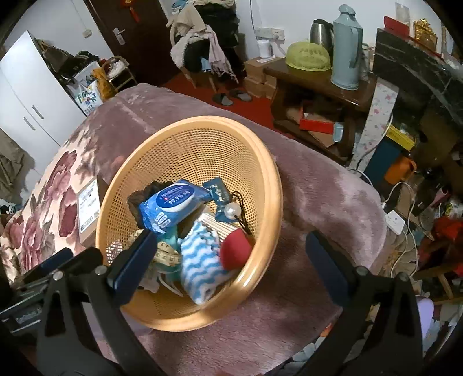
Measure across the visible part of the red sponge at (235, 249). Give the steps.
Actual span ≈ 3.9 cm
Edge pixels: (219, 259), (249, 242)
Apparent span = sqrt((249 - 219)^2 + (259 - 242)^2) = 34 px
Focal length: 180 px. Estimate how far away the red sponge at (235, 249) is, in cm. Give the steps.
Distance from the camera = focal length * actual span / apparent span = 180 * 3.9 / 34 = 20.6 cm
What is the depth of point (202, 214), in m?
0.258
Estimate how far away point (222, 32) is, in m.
0.968
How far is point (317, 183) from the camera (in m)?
0.268
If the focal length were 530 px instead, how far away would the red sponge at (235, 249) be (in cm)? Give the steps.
Distance from the camera = focal length * actual span / apparent span = 530 * 3.9 / 34 = 60.8 cm
